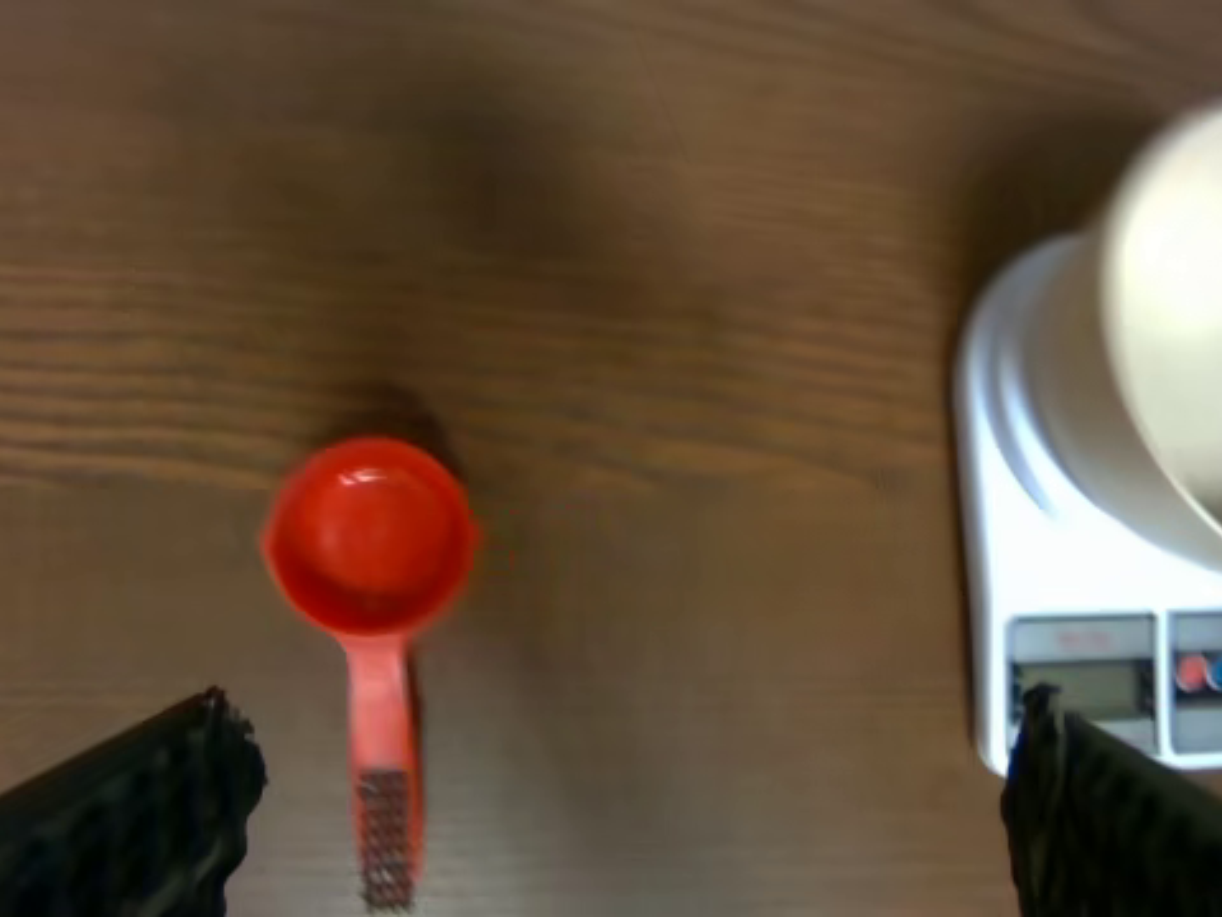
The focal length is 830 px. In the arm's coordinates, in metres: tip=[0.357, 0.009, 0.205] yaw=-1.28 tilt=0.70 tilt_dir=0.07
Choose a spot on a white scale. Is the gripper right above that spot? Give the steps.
White scale: at (1172, 645)
Going straight down, the gripper lands at: (526, 679)
Gap right in the picture ≈ 0.253 m
Gap up in the picture ≈ 0.014 m
Picture right, in the arm's axes = (cos(yaw), sin(yaw)) = (cos(-1.28), sin(-1.28)) = (0.287, -0.958)
Picture up, in the arm's axes = (-sin(yaw), cos(yaw)) = (0.958, 0.287)
Move = gap right · picture right + gap up · picture up = 0.253 · (0.287, -0.958) + 0.014 · (0.958, 0.287) = (0.086, -0.238) m
Goal = tip + move = (0.357, 0.009) + (0.086, -0.238) = (0.443, -0.229) m
Distance to move = √(0.086² + (-0.238)²) = 0.253 m
Lined up (within 0.02 m)? 0.253 ≥ 0.02, so no
